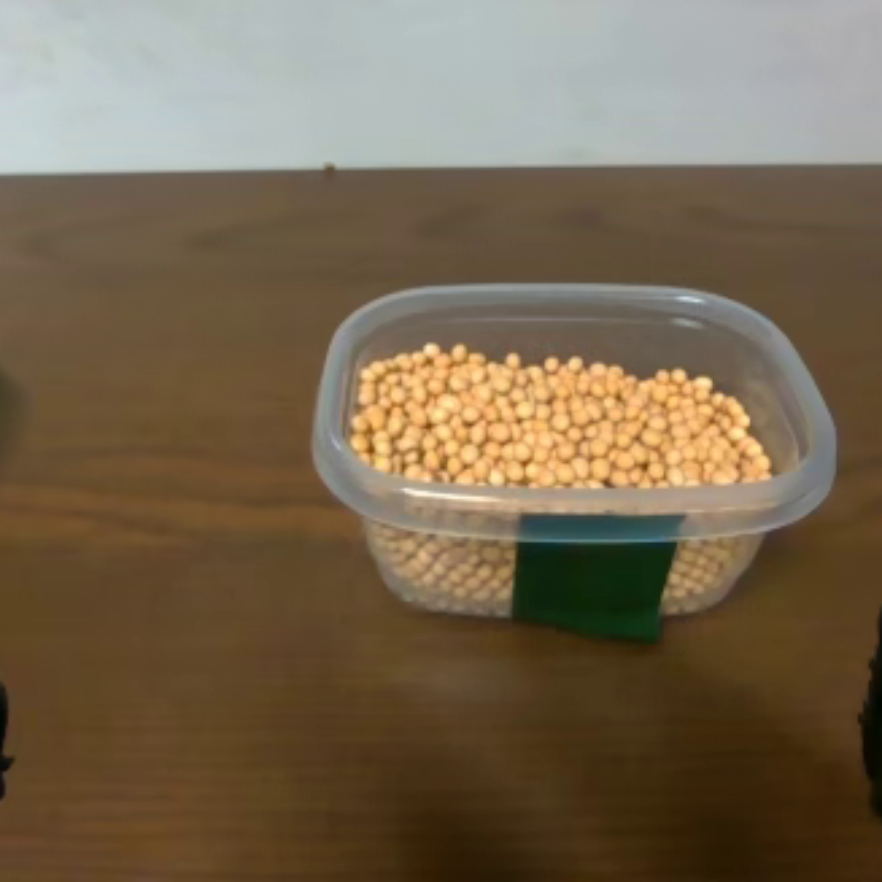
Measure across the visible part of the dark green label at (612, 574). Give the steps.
True span ≈ 4.6 cm
Opposite edges: (519, 566), (666, 579)
Span in pixels = √((666 - 519)² + (579 - 566)²) = 148 px
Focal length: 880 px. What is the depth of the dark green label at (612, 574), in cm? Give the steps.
Distance = focal length × true span / span in pixels = 880 × 4.6 / 148 = 27.4 cm
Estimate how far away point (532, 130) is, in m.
0.59
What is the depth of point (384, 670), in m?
0.29
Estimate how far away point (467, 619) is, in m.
0.30
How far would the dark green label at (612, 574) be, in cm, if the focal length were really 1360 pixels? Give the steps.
Distance = focal length × true span / span in pixels = 1360 × 4.6 / 148 = 42.3 cm
